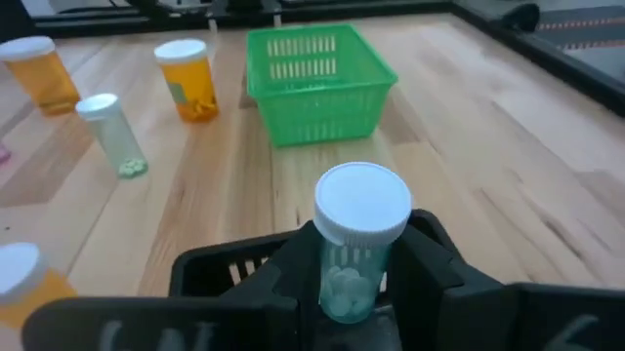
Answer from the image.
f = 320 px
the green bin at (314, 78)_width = 0.114 m
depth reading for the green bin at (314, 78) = 0.363 m
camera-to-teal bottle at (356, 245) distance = 0.084 m
